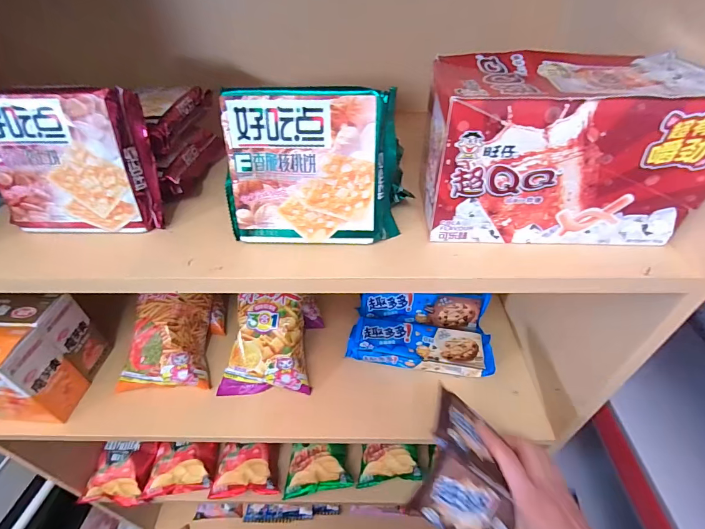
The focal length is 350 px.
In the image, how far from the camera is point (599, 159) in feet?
0.831

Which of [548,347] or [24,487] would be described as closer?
[548,347]

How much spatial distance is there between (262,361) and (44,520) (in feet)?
2.091

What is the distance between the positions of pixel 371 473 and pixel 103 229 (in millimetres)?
651

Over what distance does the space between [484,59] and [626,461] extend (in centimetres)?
65.5

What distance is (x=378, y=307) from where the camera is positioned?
24.82 inches

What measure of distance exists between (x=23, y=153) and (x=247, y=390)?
1.332ft

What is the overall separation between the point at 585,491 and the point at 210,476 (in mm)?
764

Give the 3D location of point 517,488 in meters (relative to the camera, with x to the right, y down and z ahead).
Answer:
(0.165, 0.225, 0.351)

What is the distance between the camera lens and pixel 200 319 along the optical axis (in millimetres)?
584

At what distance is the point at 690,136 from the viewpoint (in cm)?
24.0

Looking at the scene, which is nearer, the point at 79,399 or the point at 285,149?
the point at 285,149

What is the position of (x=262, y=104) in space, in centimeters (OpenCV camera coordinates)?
(-6.9, -12.2, 26.7)

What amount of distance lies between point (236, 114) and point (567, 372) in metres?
0.497

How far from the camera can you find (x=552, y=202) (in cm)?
28.0

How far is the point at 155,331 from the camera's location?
528 mm

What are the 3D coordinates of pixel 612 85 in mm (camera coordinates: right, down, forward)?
(192, -132, 258)

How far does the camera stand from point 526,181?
0.880ft

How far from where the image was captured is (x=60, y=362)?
505 millimetres

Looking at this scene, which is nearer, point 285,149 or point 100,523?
point 285,149

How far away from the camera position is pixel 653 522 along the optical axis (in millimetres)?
514

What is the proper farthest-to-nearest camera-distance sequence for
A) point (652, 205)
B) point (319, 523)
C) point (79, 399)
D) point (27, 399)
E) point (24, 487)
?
point (319, 523), point (24, 487), point (79, 399), point (27, 399), point (652, 205)

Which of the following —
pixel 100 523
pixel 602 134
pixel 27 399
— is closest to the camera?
pixel 602 134
